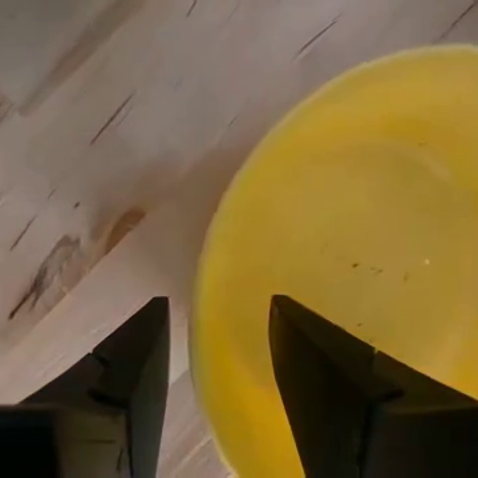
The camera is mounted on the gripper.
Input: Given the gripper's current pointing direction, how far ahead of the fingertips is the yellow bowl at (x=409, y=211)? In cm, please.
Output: 4.1 centimeters
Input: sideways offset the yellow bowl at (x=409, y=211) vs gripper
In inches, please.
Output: right 2.6 inches
